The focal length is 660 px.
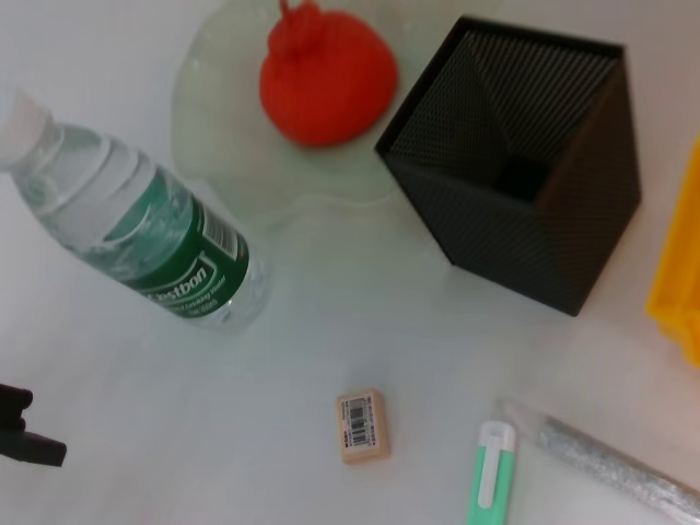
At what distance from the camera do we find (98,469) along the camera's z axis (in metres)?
0.379

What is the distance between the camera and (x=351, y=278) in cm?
37.3

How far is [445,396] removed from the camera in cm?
32.0

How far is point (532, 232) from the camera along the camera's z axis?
24.7 cm

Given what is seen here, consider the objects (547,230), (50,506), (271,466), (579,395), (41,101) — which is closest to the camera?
(547,230)

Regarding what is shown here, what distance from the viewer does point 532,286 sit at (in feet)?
1.008

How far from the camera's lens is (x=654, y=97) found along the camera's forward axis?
0.351 m

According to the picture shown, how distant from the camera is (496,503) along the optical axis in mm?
282

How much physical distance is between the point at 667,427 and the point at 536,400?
5.4 centimetres

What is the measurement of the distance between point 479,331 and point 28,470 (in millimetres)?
281

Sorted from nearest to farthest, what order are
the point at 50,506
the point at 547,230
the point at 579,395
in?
the point at 547,230 → the point at 579,395 → the point at 50,506

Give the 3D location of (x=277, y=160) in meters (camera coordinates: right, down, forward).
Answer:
(-0.053, -0.069, 0.437)

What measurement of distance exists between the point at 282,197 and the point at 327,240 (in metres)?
0.051

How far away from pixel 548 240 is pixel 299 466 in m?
0.172

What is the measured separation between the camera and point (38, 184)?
285 mm

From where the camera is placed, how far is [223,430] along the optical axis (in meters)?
0.359

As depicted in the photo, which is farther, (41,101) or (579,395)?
(41,101)

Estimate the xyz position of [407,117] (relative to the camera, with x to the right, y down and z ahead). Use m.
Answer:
(0.021, -0.061, 0.274)

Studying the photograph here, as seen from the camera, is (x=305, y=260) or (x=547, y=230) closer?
(x=547, y=230)

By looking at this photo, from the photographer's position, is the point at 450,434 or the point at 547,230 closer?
the point at 547,230

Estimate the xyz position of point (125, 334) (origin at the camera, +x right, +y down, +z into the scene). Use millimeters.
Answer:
(-146, 44, 419)

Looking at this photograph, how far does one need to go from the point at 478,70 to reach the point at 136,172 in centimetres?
16.2

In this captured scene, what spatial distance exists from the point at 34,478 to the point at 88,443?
1.56 inches
